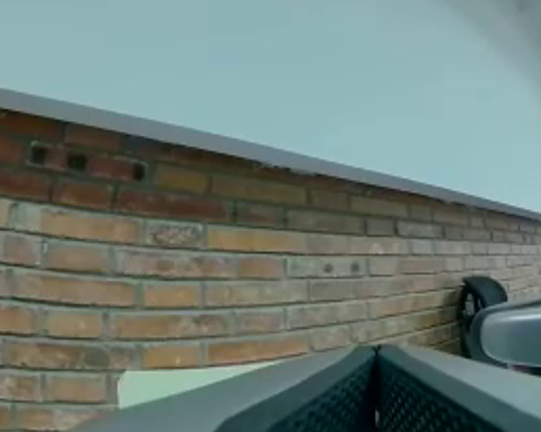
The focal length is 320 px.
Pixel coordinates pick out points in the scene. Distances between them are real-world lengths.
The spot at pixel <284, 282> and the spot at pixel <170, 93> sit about 0.458 m from each other.
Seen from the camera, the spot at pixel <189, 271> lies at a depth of 0.663 m.
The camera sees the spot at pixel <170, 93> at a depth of 0.548 m.
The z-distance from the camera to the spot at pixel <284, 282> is 0.739 m.
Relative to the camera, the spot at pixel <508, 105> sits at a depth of 1.137 m.
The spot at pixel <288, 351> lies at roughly 0.714 m from the camera.
